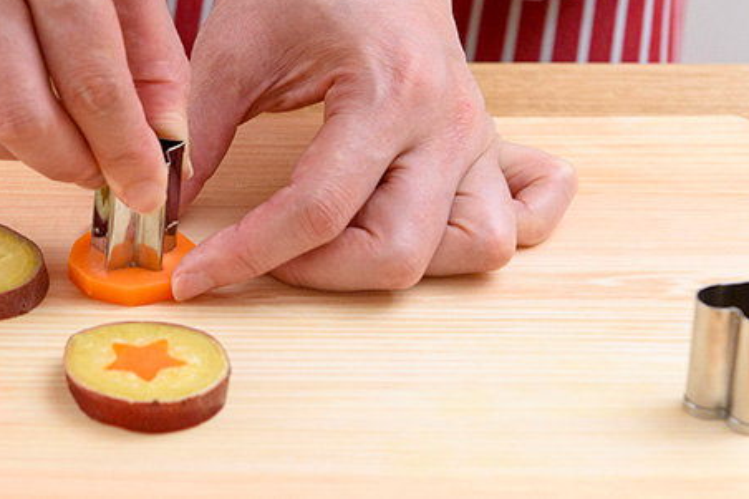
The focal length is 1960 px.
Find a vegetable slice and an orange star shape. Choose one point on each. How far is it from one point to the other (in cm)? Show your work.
Vegetable slice: at (146, 375), depth: about 53.2 cm
Orange star shape: at (143, 358), depth: about 53.8 cm
Offset in the image plane: about 0.4 cm
Depth offset = 53.8 - 53.2 = 0.6 cm
Total distance = sqrt(offset in the image plane^2 + depth offset^2) = sqrt(0.4^2 + 0.6^2) = 0.7 cm
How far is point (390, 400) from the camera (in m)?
0.539
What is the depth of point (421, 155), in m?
0.607
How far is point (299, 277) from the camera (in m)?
0.593
